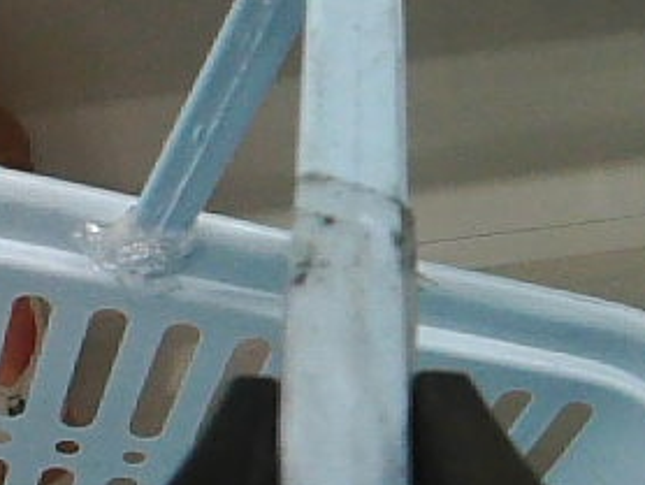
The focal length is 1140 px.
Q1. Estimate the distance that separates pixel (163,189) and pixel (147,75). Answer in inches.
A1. 14.8 inches.

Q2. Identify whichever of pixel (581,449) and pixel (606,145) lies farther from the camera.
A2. Pixel (606,145).

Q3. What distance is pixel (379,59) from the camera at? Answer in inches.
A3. 4.9 inches.

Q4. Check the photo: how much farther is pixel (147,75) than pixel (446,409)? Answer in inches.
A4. 18.4 inches.

